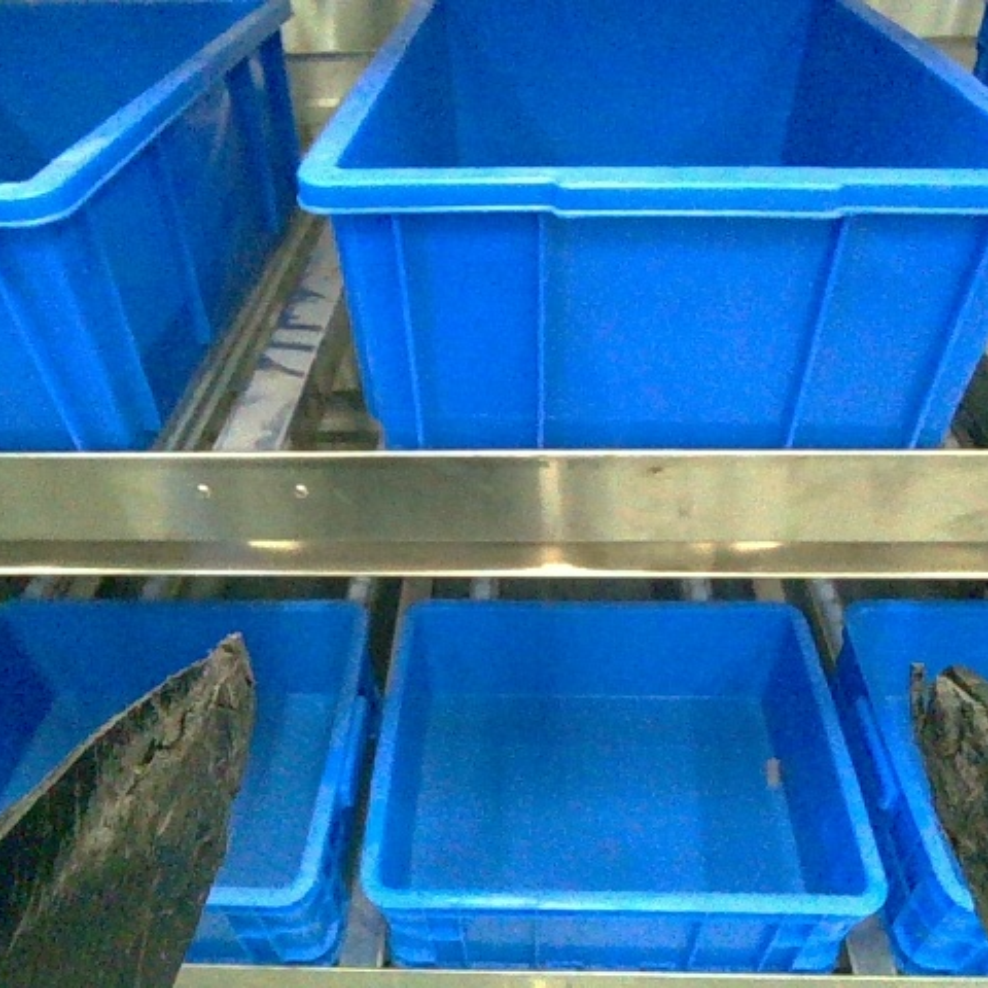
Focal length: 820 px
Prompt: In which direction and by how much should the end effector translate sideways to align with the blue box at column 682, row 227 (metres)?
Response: 0.066 metres to the right to line up with the blue box at column 682, row 227.

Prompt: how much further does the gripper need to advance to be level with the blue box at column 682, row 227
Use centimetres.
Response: I'd say 31.0 centimetres.

